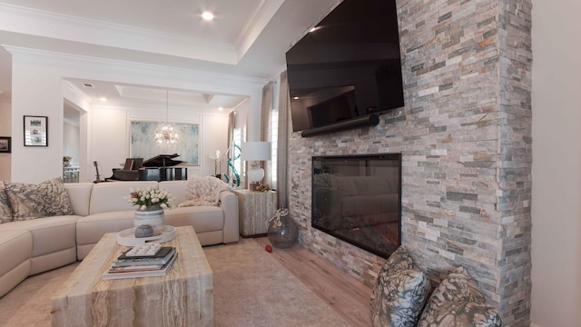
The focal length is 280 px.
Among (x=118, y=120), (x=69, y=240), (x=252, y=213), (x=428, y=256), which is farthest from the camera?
(x=118, y=120)

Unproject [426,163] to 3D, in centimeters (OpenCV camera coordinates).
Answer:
(88, 0, 180)

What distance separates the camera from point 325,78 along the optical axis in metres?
2.58

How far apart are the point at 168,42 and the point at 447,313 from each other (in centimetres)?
433

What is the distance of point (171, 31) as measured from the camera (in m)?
3.83

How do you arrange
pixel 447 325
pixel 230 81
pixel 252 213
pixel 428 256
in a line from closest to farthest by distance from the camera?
pixel 447 325, pixel 428 256, pixel 252 213, pixel 230 81

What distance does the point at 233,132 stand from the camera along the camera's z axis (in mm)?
7359

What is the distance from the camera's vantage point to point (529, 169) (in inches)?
60.9

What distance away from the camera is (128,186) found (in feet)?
11.9

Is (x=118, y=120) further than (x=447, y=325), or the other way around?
(x=118, y=120)

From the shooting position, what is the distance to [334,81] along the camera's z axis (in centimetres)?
245

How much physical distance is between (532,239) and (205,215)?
3.03 meters

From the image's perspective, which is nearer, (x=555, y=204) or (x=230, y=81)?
(x=555, y=204)

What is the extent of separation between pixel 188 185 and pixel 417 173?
312 cm

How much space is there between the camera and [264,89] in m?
4.84

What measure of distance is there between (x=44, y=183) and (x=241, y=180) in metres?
3.54

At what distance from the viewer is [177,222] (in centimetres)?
327

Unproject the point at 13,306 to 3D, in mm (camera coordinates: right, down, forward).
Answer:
(-1998, 1030, 2012)

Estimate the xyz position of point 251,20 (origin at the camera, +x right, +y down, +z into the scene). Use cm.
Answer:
(-47, -174, 340)

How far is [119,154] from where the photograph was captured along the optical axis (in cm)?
729

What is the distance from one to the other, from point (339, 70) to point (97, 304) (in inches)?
88.4

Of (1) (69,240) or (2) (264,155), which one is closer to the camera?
(1) (69,240)

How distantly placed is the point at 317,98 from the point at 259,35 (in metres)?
1.26
